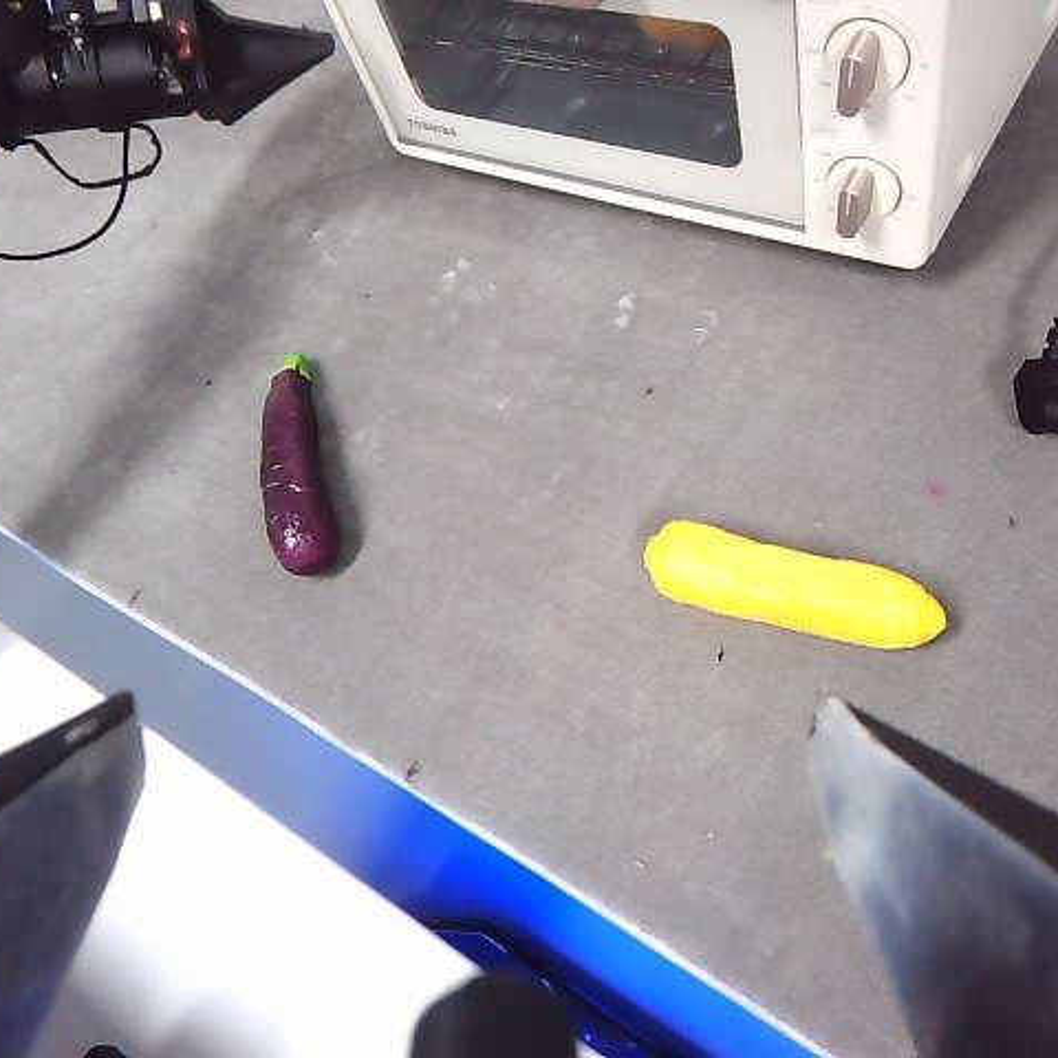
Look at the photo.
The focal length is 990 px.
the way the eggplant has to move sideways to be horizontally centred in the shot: right.
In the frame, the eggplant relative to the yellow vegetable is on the left.
